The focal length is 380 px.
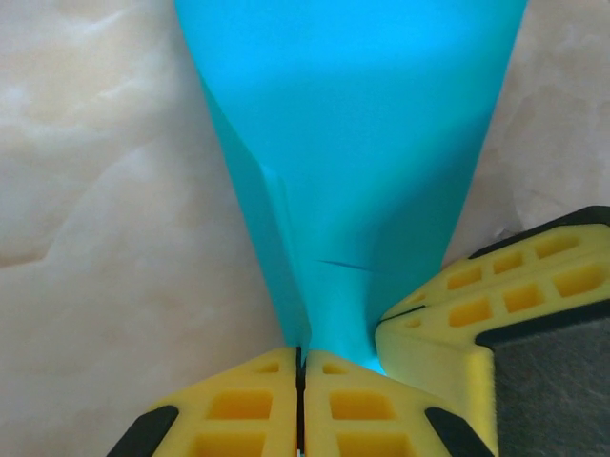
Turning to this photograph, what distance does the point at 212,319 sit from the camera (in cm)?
9.8

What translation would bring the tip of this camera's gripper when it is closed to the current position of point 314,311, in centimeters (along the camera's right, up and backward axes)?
(0.3, 1.2, -1.0)

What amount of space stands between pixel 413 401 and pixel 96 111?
9.0 cm

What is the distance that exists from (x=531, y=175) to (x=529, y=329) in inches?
3.21

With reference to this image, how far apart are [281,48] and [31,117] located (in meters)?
0.060

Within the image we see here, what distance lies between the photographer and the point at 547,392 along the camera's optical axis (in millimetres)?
72

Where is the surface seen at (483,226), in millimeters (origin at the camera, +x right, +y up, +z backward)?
(63, 2, -126)

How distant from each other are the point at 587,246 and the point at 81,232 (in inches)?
4.62

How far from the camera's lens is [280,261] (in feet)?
0.326

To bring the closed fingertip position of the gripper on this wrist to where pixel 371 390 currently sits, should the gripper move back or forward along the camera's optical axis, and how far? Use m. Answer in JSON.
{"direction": "back", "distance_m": 0.023}

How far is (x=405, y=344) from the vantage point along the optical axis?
0.097 metres

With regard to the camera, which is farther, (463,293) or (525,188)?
(525,188)

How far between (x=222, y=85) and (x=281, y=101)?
15 mm

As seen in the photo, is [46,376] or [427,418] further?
[46,376]

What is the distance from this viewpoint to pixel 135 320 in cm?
9.2

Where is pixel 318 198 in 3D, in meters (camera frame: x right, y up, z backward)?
(0.005, 0.009, -0.102)

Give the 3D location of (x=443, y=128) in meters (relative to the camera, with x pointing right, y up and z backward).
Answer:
(0.044, 0.032, -0.115)

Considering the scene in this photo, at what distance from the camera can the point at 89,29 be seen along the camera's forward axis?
0.083 meters

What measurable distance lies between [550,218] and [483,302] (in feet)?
0.229

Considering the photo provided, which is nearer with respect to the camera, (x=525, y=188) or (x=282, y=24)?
(x=282, y=24)

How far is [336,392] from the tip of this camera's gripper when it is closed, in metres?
0.025

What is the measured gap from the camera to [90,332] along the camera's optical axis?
8.8 cm

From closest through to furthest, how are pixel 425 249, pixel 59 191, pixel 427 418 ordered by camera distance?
pixel 427 418, pixel 59 191, pixel 425 249

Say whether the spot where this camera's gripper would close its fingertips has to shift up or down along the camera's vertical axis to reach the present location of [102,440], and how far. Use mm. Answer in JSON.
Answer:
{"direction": "down", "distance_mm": 17}

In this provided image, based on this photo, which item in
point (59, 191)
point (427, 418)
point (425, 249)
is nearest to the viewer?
point (427, 418)

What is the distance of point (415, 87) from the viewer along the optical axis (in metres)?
0.109

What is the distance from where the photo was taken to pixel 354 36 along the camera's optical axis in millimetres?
102
